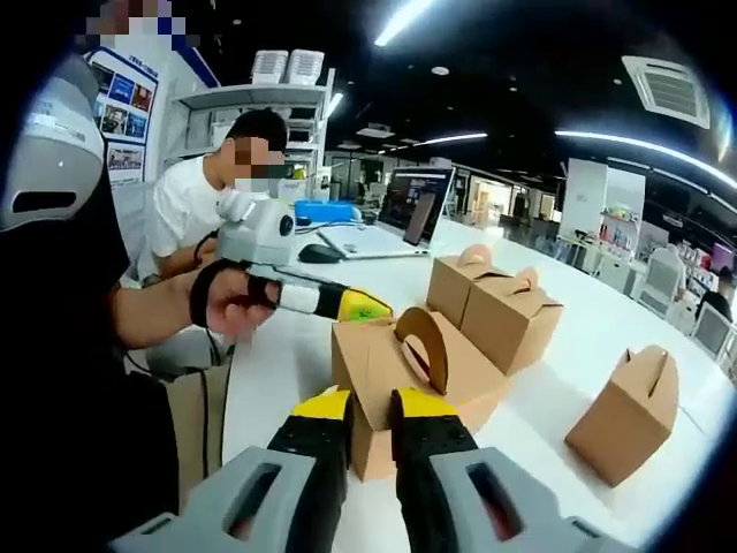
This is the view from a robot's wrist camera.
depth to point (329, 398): 9.9 cm.
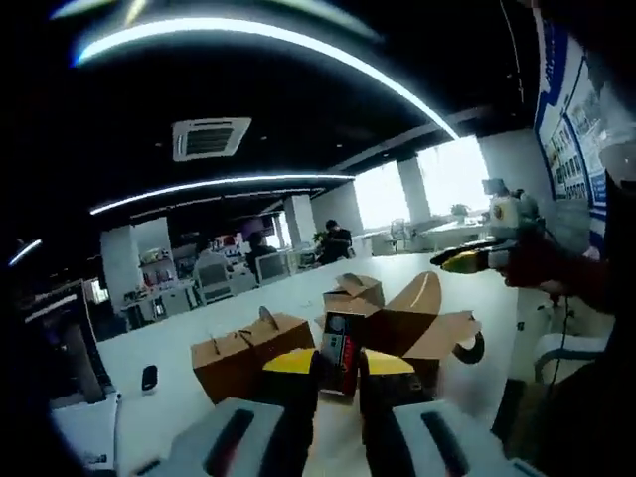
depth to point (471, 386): 17.6 cm.
